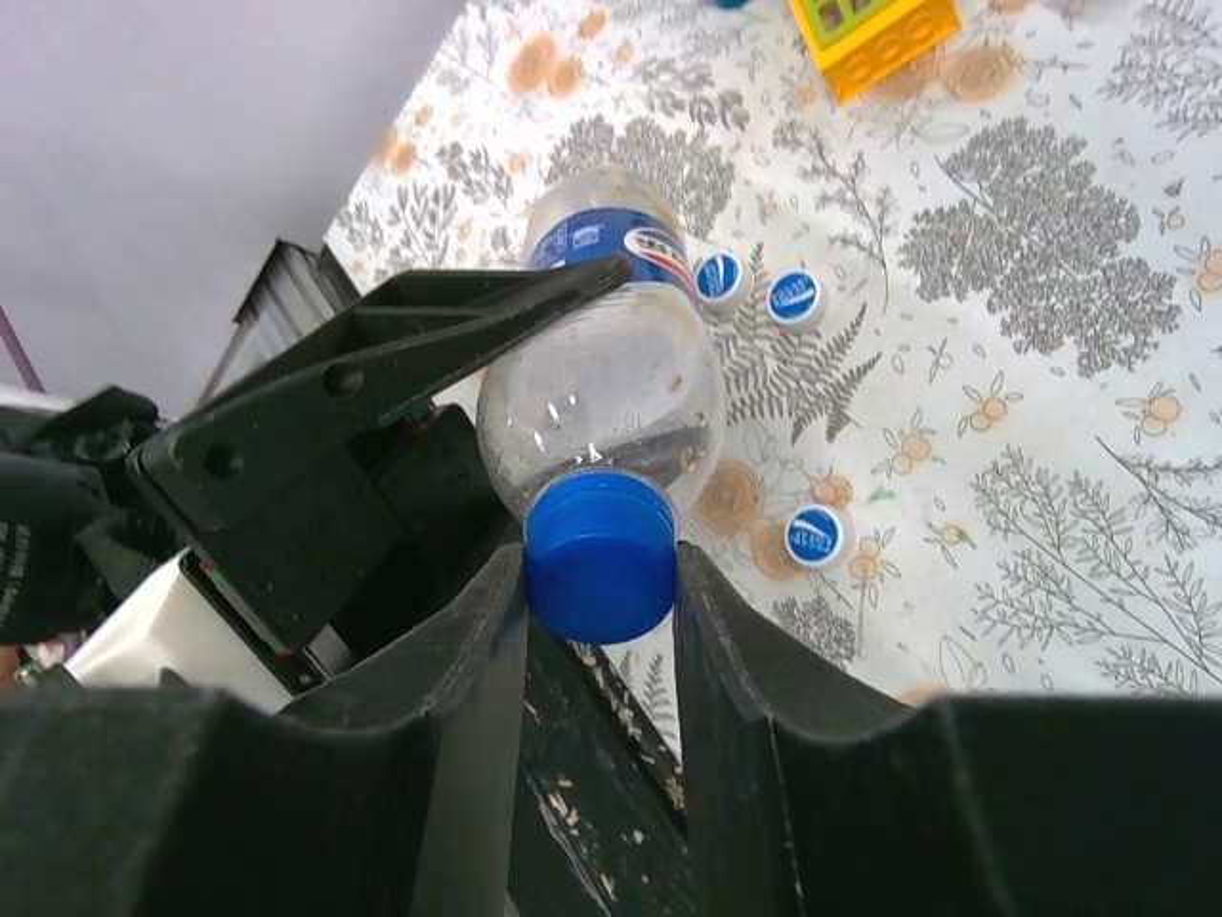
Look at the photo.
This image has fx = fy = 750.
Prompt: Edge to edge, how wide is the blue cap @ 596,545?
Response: ~2.8 cm

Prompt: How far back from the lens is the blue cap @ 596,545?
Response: ~13.6 cm

